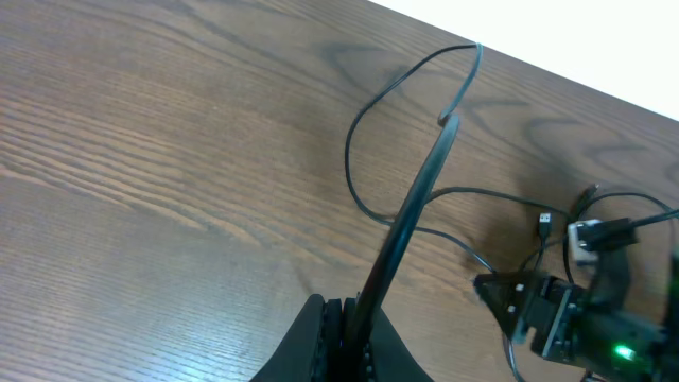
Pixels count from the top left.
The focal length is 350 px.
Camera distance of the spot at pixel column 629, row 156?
Maybe 50.1 cm.
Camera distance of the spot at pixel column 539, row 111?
Maybe 48.5 cm.
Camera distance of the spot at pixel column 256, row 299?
Maybe 36.3 cm.
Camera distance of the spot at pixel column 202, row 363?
Maybe 34.1 cm.
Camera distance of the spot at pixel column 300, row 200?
Maybe 39.4 cm.
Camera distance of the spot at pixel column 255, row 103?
Maybe 40.7 cm.
